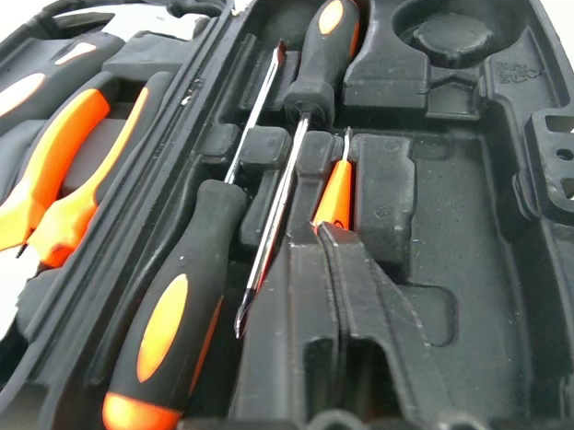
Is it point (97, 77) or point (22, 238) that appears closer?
point (22, 238)

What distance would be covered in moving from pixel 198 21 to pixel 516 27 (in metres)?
0.161

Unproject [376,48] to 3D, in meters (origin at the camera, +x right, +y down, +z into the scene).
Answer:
(0.041, -0.076, 0.164)

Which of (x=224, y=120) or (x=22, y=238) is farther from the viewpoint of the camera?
(x=224, y=120)

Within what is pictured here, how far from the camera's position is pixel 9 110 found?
0.172 m

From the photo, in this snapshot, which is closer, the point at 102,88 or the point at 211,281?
the point at 211,281

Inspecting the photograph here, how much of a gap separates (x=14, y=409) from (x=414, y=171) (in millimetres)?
140

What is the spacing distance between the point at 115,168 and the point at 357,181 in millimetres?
94

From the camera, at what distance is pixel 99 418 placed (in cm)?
10.0

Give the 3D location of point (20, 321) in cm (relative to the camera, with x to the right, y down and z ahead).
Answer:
(-8.7, 3.5, 11.6)

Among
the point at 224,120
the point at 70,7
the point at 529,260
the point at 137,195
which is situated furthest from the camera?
the point at 70,7

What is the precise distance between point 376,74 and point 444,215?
6.8 centimetres

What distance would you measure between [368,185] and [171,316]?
0.249 ft

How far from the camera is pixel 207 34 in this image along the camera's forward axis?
186 millimetres

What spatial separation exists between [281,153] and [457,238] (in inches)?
2.80

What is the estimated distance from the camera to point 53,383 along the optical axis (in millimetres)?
99

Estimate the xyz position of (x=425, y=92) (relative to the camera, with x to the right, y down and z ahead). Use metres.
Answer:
(0.058, -0.052, 0.151)

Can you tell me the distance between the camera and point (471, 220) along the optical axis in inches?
5.13

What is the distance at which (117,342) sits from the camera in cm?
10.8

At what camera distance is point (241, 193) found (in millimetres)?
133

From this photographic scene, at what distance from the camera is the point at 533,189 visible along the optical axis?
4.43 inches

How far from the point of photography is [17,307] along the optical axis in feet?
0.390

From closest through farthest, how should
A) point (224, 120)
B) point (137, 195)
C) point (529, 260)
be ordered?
point (529, 260) → point (137, 195) → point (224, 120)
